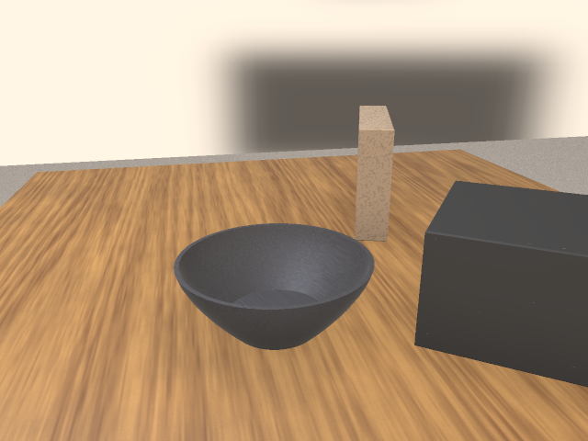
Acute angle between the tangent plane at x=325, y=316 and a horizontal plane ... 60 deg
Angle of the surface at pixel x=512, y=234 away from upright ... 90 deg
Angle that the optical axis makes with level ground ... 21 deg
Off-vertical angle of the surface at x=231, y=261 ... 34 deg
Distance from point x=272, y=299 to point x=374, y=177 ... 13.6 cm
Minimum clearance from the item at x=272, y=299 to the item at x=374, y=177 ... 8.3 cm
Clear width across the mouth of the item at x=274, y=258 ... 10.2 cm
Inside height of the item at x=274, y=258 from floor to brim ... 3.4 cm
